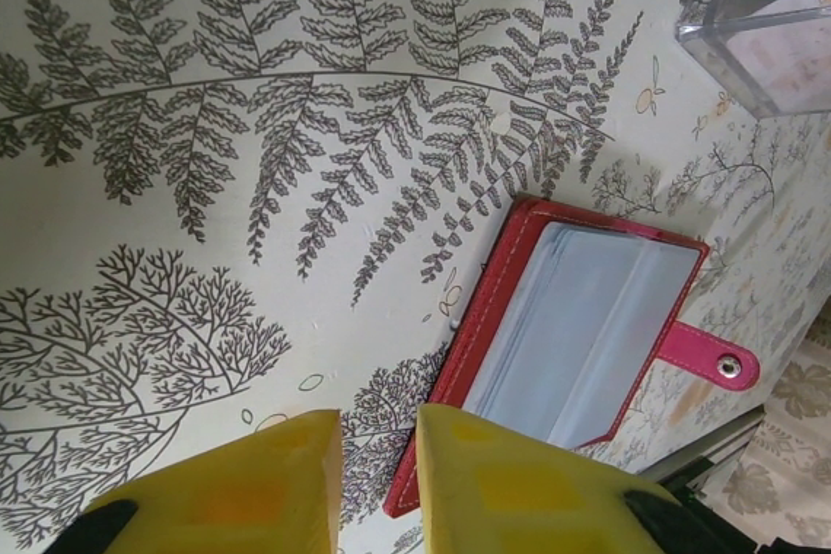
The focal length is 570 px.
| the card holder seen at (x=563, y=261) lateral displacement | Right: 2.1 in |
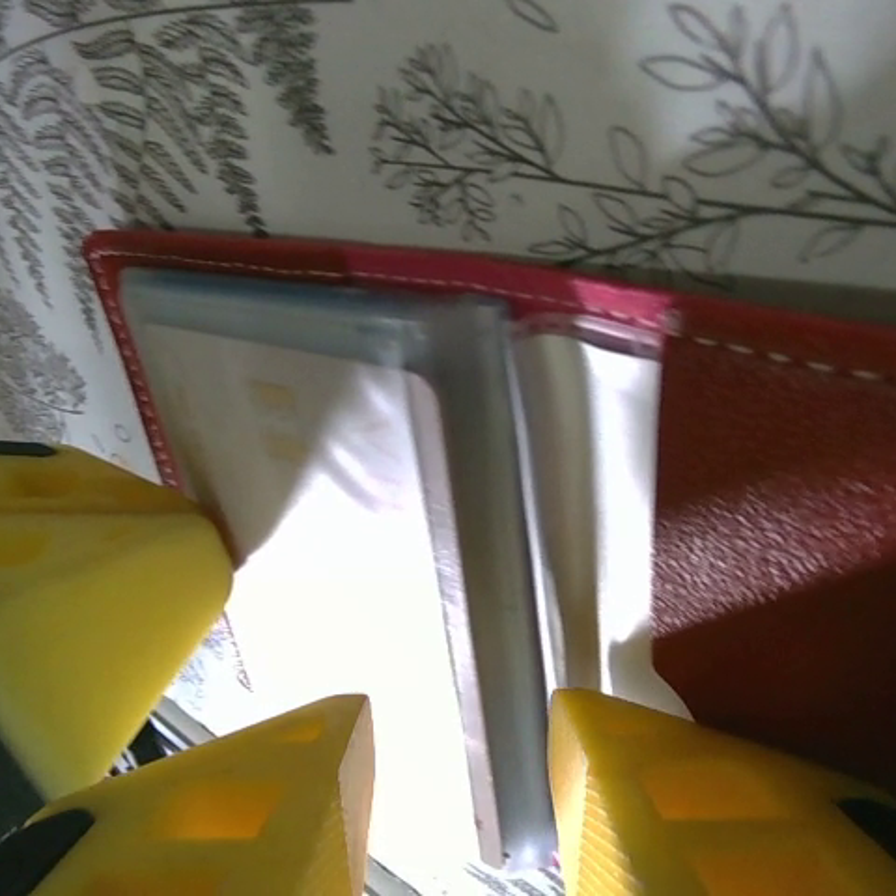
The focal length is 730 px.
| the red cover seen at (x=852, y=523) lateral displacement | Right: 1.3 in |
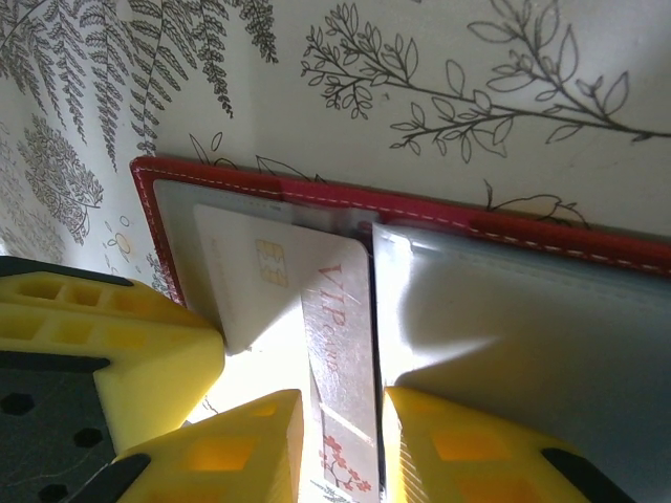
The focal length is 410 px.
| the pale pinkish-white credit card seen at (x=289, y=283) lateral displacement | Left: 0.5 in |
